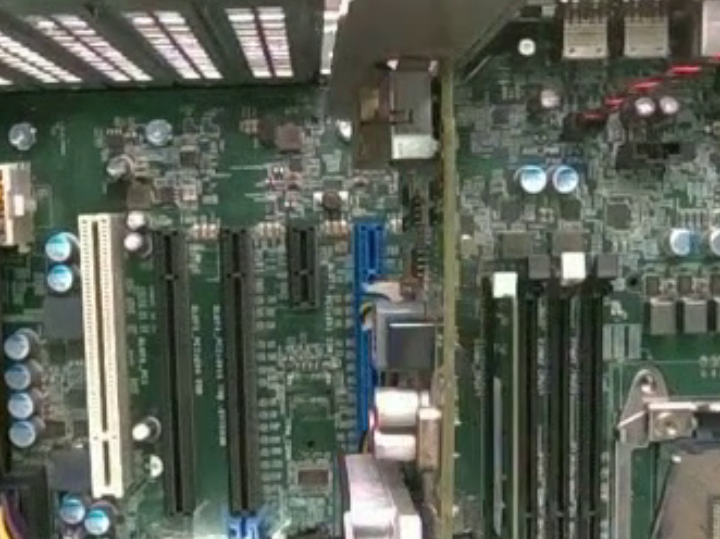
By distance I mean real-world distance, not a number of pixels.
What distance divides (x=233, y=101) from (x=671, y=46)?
0.132 m

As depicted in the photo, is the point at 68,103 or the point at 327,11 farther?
the point at 68,103

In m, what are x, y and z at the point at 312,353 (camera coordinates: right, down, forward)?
(-0.015, 0.026, 0.269)

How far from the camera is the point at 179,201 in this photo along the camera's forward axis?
0.265 metres

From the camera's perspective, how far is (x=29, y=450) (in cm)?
26.5

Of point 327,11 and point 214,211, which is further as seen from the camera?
point 214,211

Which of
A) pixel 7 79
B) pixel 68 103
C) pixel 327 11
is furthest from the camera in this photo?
pixel 68 103

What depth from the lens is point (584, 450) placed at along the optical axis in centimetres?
27.2

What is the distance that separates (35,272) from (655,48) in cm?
19.8

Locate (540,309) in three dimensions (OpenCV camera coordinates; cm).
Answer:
(5.6, 1.3, 26.9)

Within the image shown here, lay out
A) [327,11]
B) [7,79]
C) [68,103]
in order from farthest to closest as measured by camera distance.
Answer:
[68,103] > [7,79] > [327,11]

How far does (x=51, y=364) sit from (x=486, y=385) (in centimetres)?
13.7

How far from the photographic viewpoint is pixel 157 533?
0.884 feet

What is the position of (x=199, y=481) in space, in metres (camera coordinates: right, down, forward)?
(-0.051, 0.068, 0.269)

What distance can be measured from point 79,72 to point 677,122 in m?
0.179

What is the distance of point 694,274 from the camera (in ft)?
0.897

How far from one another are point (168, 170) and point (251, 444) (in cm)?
8.9

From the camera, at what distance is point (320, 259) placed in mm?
268

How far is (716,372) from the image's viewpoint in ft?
0.903

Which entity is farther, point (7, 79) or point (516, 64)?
point (516, 64)

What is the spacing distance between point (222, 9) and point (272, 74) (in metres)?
0.077

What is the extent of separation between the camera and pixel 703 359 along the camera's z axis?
0.902 feet

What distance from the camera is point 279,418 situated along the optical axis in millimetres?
270
